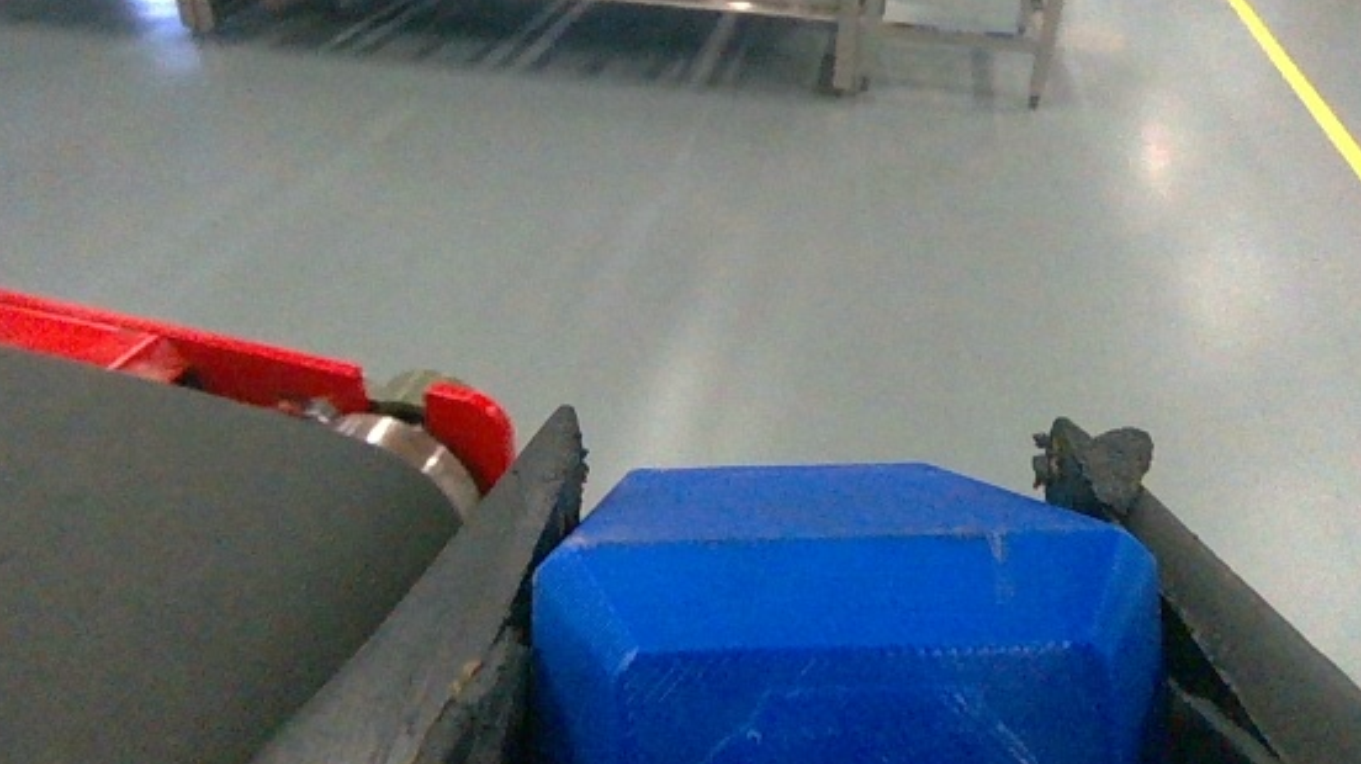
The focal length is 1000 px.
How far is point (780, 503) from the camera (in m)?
0.08
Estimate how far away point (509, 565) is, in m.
0.07
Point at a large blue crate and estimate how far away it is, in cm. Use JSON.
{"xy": [753, 634], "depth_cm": 6.2}
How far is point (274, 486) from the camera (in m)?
0.40
